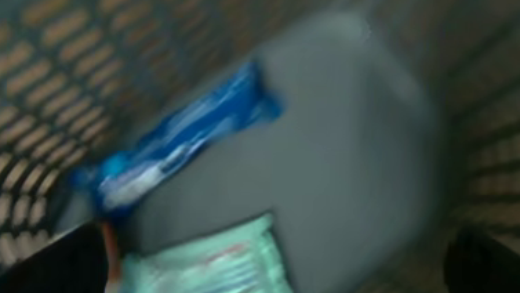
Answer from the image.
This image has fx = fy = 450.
Toward the pale green packet @ (x=208, y=284), the blue packet @ (x=236, y=105) must move in the image in this vertical direction: down.
Horizontally, the gripper falls on this side of the blue packet @ (x=236, y=105) in the photo: right
Keeping the gripper fixed, to line up with it the pale green packet @ (x=208, y=284) would have to be pushed in this view to the right.
